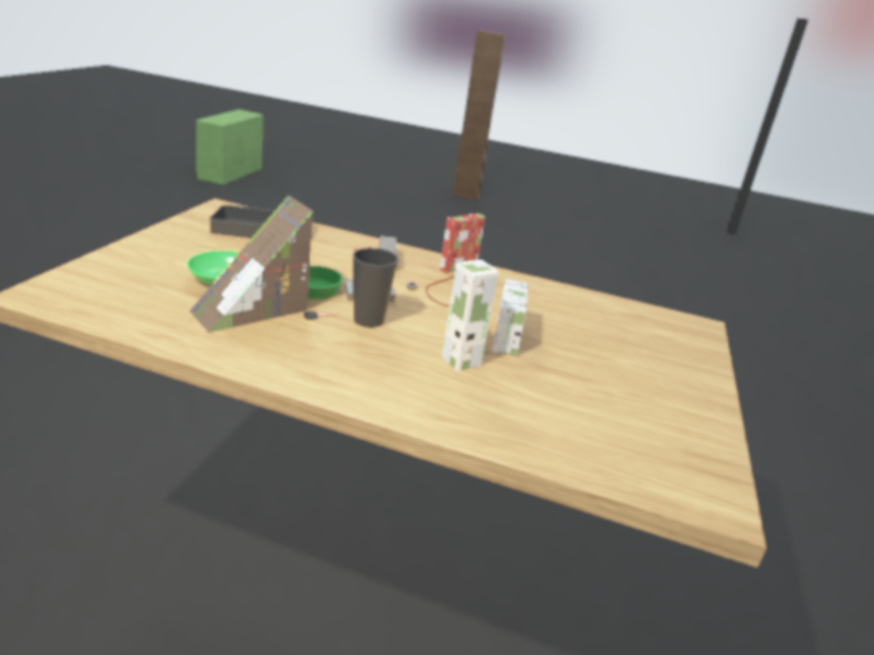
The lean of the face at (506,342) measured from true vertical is 0°.
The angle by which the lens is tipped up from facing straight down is 62°.
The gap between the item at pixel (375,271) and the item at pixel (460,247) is 8in.
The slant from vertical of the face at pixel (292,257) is 0°.
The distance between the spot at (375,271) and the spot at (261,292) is 6in.
